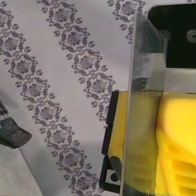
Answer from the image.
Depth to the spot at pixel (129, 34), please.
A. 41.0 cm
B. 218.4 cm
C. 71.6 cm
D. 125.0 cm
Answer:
C. 71.6 cm
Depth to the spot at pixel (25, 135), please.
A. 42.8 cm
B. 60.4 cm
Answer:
B. 60.4 cm
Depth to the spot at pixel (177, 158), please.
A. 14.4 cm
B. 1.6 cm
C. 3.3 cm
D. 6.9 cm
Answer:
A. 14.4 cm
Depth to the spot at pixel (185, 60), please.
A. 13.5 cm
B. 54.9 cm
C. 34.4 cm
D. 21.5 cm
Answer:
D. 21.5 cm
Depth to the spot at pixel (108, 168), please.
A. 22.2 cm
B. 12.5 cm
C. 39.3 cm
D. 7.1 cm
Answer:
A. 22.2 cm
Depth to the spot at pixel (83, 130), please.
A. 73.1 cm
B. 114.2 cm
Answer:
A. 73.1 cm
